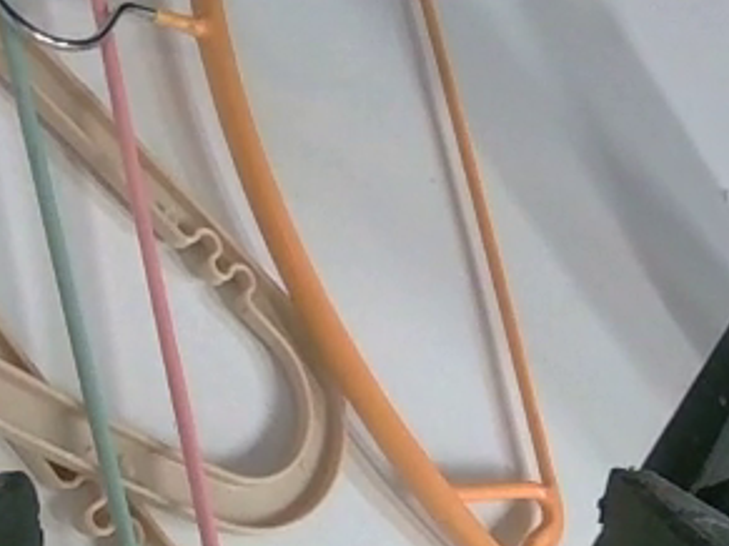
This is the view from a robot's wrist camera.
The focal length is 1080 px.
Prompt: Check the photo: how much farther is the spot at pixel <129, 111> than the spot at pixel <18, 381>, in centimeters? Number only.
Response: 5.8

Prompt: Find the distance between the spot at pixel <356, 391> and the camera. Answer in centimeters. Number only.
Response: 32.7

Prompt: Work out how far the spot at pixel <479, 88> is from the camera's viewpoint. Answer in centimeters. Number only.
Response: 44.3

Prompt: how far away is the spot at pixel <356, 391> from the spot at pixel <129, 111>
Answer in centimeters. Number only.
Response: 10.7

